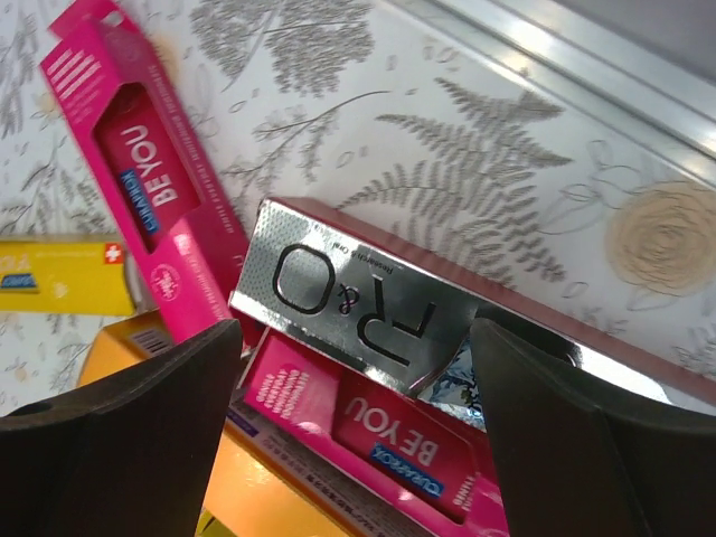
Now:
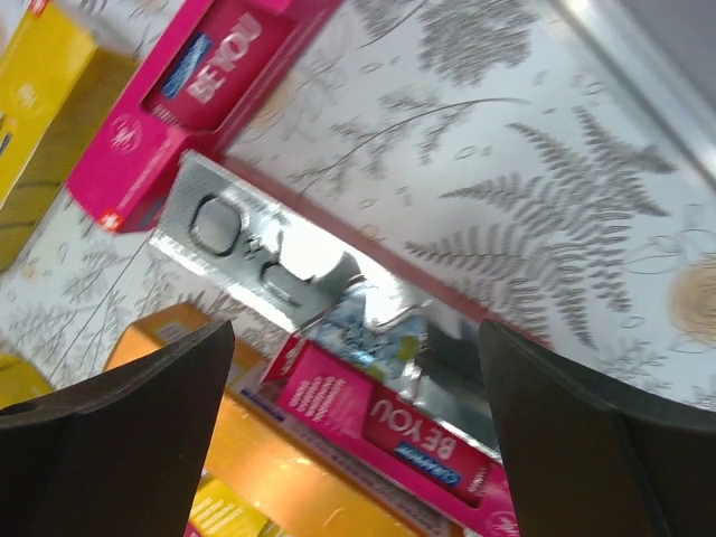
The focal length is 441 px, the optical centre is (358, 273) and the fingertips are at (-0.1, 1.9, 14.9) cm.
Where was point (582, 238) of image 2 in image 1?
[488, 212]
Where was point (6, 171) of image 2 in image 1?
out of view
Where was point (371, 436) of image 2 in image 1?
[343, 437]
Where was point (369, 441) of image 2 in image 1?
[341, 443]
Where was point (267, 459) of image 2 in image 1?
[241, 478]
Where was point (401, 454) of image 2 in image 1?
[376, 459]
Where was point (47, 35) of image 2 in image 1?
out of view
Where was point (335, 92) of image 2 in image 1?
[213, 140]
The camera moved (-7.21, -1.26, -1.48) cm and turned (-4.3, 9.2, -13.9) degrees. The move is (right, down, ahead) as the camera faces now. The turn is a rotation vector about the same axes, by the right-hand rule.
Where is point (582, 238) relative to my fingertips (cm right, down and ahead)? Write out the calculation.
Match in image 1: (488, 212)
Lens distortion: small
Corrected for the turn = (488, 212) rotated by (4.3, -9.2, 13.9) degrees = (430, 205)
Parallax in x = 430 - 582 = -152 px
Pixels from centre = 430 - 358 = 72 px
Depth = (focal length × move right - pixels from centre × move ahead) / parallax = (441 × (-7.21) - 72 × (-1.48)) / (-152) = (-3179.61 - (-106.56)) / (-152) = -3073.05 / (-152) = 20.2 cm
Right of the camera = (x - centre x) × depth / focal length = (582 - 358) × 20.2 / 441 = 10.3 cm
Down from the camera = (y - centre y) × depth / focal length = (238 - 273) × 20.2 / 441 = -1.6 cm
Offset = (right, down, depth) - fingertips = (10.3, -1.6, 20.2) - (-0.1, 1.9, 14.9) = (10.4, -3.5, 5.3) cm
Would closing now pinch that exact spot? no
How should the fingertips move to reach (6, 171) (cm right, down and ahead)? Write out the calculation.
Match in image 1: out of view, so can't triangulate
Estimated depth ≈ 21.3 cm
Right of the camera ≈ -17.3 cm
Down from the camera ≈ -5.0 cm
Offset = (right, down, depth) - fingertips = (-17.3, -5.0, 21.3) - (-0.1, 1.9, 14.9) = (-17.2, -6.9, 6.4) cm
Would closing now pinch that exact spot? no
